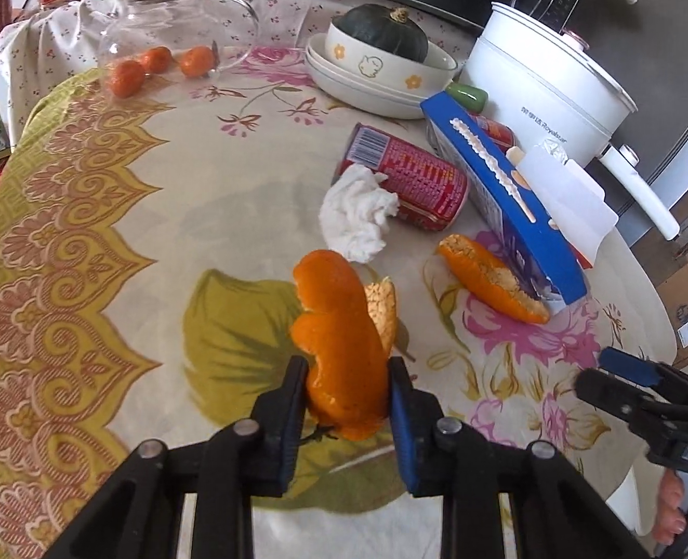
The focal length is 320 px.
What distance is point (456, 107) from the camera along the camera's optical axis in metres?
0.195

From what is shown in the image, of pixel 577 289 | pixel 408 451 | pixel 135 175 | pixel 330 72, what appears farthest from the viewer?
pixel 330 72

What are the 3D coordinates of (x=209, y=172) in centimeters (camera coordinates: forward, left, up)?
(20.1, 9.4, 7.5)

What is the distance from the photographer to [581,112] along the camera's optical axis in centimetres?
23.9

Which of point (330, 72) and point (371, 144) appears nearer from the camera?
point (371, 144)

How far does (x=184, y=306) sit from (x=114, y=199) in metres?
0.101

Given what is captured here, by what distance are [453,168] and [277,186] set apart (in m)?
0.119

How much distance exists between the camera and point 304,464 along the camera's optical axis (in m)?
0.124

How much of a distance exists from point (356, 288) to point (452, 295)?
126mm

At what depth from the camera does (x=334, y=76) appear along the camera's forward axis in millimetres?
261

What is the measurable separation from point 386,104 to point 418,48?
0.248 feet

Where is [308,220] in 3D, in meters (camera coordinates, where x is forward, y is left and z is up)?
(0.200, 0.023, 0.038)

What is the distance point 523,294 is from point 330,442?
6.08 inches

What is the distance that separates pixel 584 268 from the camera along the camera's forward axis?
247 mm

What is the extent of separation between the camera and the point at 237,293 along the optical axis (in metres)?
0.160

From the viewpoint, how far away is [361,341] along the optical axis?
9.1 centimetres

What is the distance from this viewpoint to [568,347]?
0.202 meters

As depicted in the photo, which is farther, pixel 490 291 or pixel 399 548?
pixel 490 291

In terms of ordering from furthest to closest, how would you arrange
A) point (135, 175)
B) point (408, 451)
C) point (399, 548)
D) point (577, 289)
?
point (135, 175), point (577, 289), point (399, 548), point (408, 451)

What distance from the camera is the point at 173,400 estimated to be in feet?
0.401

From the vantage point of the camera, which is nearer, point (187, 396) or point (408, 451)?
point (408, 451)

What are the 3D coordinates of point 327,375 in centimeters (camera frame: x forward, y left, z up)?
(8.8, 0.5, -2.7)
